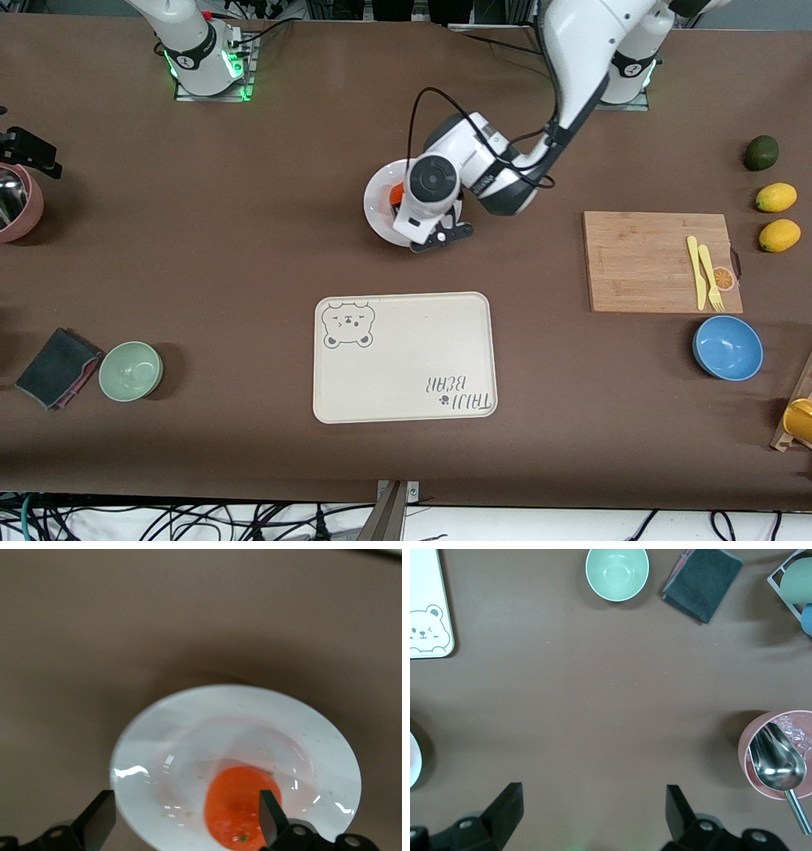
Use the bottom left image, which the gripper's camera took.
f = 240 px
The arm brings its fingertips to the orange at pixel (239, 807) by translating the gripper 4 cm right, 3 cm down and 5 cm forward.
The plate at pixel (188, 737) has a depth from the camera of 22 cm.
